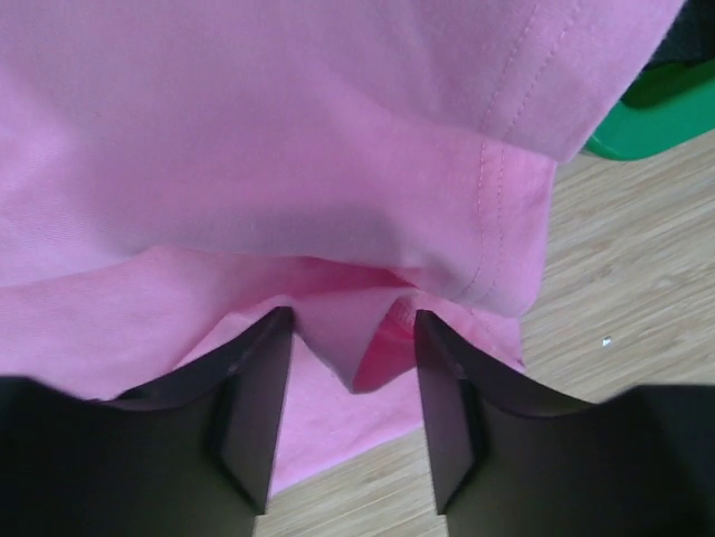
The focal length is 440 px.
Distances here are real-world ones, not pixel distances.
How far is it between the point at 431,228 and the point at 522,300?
0.156 feet

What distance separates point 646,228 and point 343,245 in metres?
0.129

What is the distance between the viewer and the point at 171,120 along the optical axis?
131 mm

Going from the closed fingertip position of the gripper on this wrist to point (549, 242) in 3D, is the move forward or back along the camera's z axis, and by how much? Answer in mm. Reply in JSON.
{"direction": "forward", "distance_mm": 26}

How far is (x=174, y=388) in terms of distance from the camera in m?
0.079

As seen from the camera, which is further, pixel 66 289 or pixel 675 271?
pixel 675 271

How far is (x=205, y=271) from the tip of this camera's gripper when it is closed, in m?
0.055

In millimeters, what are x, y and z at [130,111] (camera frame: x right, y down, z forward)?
(-68, -47, 130)

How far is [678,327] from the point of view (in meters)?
0.198

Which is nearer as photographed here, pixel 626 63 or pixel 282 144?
pixel 626 63

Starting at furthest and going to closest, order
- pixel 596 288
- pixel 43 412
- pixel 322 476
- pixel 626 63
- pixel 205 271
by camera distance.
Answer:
1. pixel 322 476
2. pixel 596 288
3. pixel 205 271
4. pixel 626 63
5. pixel 43 412

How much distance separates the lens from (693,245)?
18.3 centimetres

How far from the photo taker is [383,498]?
217 millimetres

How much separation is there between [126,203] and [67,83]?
1.46 inches

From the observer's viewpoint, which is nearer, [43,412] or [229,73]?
[43,412]

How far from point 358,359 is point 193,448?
75mm

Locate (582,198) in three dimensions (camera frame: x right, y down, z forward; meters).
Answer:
(0.088, -0.027, 0.170)

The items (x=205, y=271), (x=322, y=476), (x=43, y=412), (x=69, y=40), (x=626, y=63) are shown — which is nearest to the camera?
(x=43, y=412)

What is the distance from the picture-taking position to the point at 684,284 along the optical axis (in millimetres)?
190

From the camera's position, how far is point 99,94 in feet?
0.418

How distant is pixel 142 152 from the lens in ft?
0.441

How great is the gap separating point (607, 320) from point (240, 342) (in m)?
0.162

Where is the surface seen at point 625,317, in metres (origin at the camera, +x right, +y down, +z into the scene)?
(0.118, 0.022, 0.193)

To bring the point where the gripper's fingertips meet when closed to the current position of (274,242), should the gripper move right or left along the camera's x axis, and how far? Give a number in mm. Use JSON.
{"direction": "left", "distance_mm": 25}

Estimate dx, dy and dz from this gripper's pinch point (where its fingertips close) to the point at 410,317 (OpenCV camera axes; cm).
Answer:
(2.1, 0.0, 0.9)

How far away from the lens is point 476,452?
2.90 inches

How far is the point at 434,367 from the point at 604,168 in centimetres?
11.1
